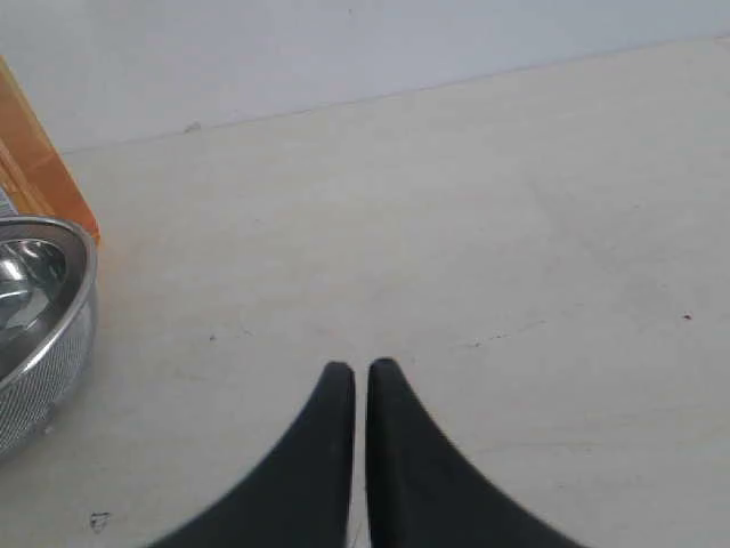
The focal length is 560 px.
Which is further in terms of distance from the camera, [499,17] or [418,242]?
[499,17]

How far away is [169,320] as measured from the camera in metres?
0.403

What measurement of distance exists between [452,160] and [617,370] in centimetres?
26.1

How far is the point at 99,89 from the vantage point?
0.641m

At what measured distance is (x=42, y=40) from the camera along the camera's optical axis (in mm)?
607

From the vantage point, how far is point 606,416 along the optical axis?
0.285 m

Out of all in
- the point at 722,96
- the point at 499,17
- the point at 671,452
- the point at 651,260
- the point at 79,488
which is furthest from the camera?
the point at 499,17

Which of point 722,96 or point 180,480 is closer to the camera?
point 180,480

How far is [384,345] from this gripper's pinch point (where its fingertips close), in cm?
22.9

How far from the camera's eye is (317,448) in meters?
0.082

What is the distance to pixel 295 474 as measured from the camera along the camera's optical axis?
0.075 metres

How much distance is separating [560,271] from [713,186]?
0.146 meters

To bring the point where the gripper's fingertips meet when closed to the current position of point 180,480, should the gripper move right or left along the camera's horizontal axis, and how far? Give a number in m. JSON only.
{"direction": "left", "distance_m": 0.095}

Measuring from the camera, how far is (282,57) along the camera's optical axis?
0.627 meters

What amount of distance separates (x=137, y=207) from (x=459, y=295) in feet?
1.110

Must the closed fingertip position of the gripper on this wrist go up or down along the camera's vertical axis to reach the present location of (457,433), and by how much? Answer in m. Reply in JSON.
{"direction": "down", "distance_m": 0.063}

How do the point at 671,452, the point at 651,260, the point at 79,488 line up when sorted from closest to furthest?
the point at 671,452 → the point at 79,488 → the point at 651,260

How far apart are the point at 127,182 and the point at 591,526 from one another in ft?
1.726

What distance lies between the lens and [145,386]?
0.355m

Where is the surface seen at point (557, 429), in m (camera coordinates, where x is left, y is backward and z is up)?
(-0.097, -0.283, -0.090)

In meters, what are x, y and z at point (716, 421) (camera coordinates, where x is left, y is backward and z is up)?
(-0.170, -0.272, -0.083)

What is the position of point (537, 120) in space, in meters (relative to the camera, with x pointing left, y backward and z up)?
(-0.168, -0.546, 0.125)

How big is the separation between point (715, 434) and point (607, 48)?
1.631 ft

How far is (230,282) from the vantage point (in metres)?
0.426

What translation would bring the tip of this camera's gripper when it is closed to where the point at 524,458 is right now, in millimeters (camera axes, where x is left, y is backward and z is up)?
(-78, -154, -69)

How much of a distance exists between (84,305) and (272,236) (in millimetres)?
170

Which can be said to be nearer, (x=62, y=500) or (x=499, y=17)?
(x=62, y=500)
